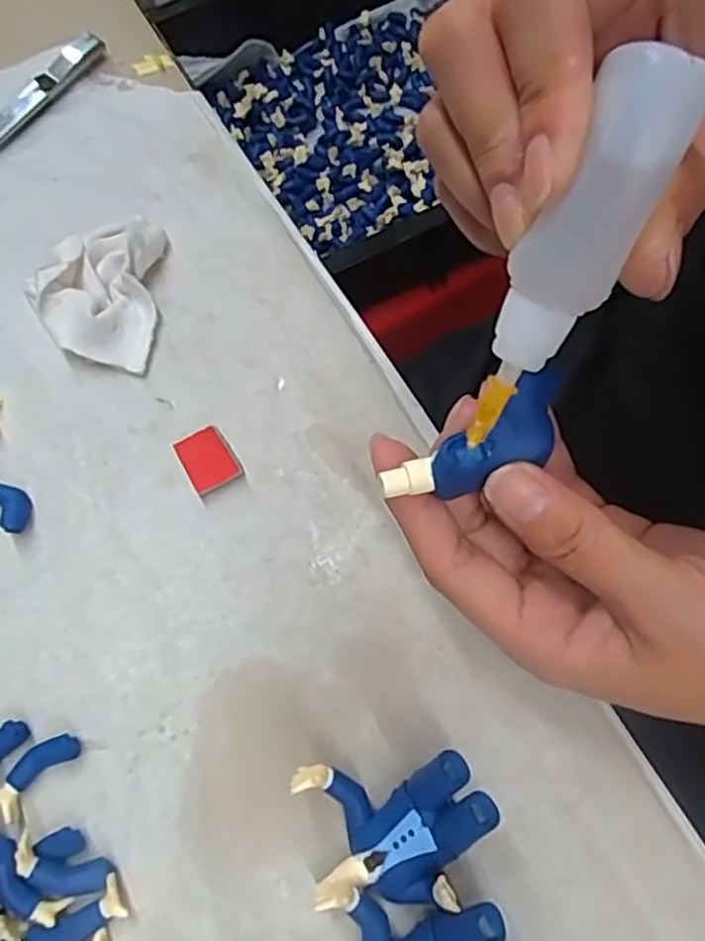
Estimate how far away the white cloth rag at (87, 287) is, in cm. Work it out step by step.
Endpoints: (137, 218), (137, 375)
Physical span ≈ 6.3 cm
Apparent span = 375 − 218 = 157 px
Focal length ≈ 720 px
Distance from the camera = focal length × physical span / apparent span = 720 × 6.3 / 157 = 28.9 cm
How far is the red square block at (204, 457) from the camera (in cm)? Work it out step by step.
Endpoints: (194, 432), (223, 487)
Physical span ≈ 2.3 cm
Apparent span = √((223 − 194)² + (487 − 432)²) = 62 px
Distance from the camera = focal length × physical span / apparent span = 720 × 2.3 / 62 = 26.7 cm
